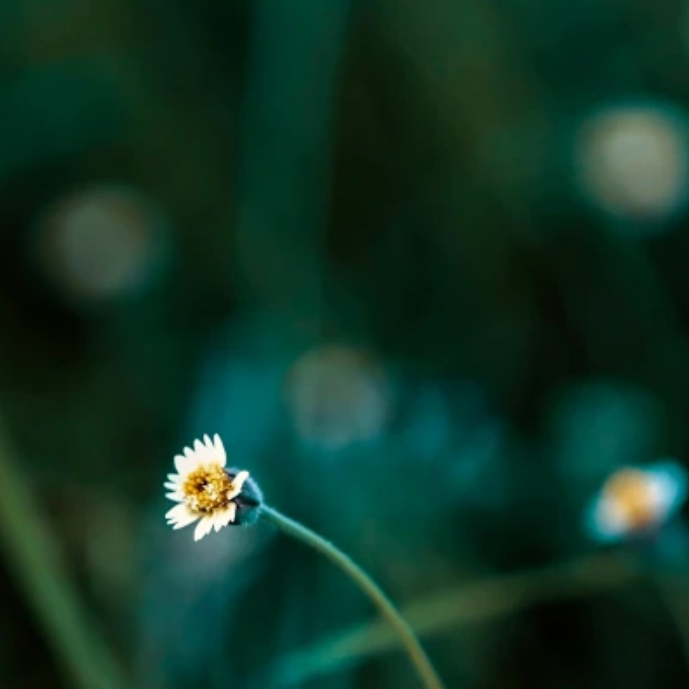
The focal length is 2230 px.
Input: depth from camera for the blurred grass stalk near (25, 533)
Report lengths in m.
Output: about 0.283m
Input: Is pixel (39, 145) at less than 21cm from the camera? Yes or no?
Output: no
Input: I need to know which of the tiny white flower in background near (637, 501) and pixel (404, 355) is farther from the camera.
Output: pixel (404, 355)
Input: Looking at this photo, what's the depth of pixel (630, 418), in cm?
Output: about 36.9cm
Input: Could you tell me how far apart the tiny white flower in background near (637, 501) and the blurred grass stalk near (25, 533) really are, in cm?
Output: about 8.0cm
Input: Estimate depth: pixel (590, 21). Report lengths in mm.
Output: about 423mm
